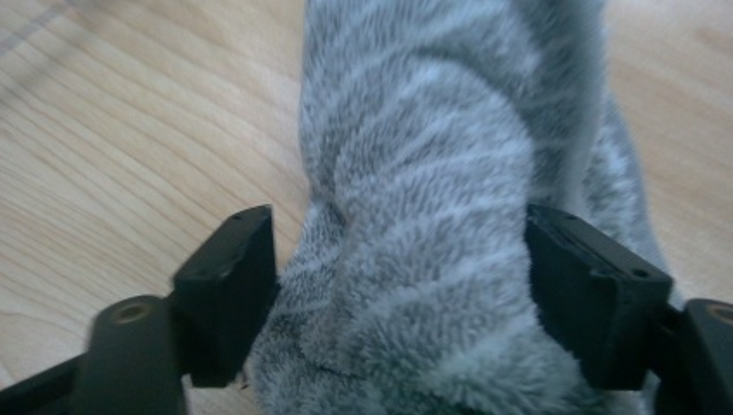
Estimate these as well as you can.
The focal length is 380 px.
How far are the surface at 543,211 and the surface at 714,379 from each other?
46 mm.
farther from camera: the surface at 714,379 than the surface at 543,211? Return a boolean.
False
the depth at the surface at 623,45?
144 mm.
